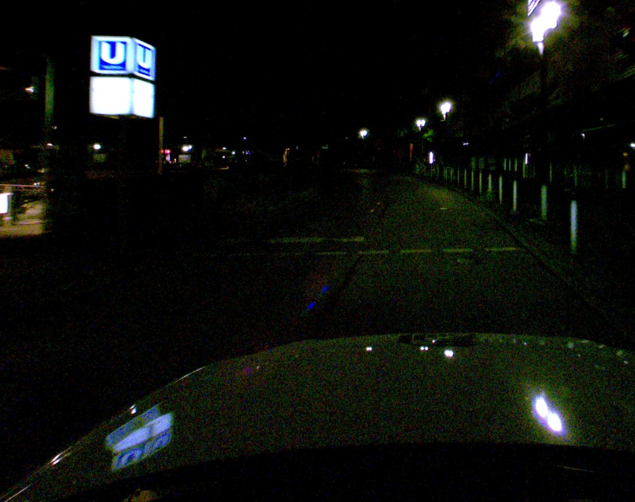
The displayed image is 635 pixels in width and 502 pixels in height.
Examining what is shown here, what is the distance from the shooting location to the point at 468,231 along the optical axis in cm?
939

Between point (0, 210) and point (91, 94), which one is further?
point (0, 210)

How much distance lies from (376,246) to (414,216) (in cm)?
397

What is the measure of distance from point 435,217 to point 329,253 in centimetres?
480

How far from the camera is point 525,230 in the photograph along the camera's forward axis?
29.4 feet

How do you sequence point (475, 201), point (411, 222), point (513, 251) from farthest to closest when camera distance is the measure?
point (475, 201)
point (411, 222)
point (513, 251)

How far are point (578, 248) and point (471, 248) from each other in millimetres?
1691

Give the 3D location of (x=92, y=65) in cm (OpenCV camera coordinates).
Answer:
(-405, -343, 971)

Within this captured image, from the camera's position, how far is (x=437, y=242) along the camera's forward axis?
28.0 ft

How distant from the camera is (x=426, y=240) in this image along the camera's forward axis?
29.2 ft

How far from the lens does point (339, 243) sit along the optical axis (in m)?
9.15

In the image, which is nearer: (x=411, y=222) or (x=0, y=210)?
(x=411, y=222)

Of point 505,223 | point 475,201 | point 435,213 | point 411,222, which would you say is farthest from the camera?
point 475,201

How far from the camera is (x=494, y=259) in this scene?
22.7ft

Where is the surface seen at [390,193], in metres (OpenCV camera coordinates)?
(3.28, -2.32, 20.65)

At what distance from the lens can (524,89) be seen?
1955 centimetres

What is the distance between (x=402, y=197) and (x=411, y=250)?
10667mm

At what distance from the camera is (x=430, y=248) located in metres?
8.02

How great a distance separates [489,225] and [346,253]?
3.81m

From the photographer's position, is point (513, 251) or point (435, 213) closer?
point (513, 251)

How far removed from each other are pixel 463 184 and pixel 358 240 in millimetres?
15284

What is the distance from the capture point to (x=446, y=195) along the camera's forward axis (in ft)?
60.7

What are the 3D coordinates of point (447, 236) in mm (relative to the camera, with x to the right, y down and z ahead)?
(2566, -204, 9168)
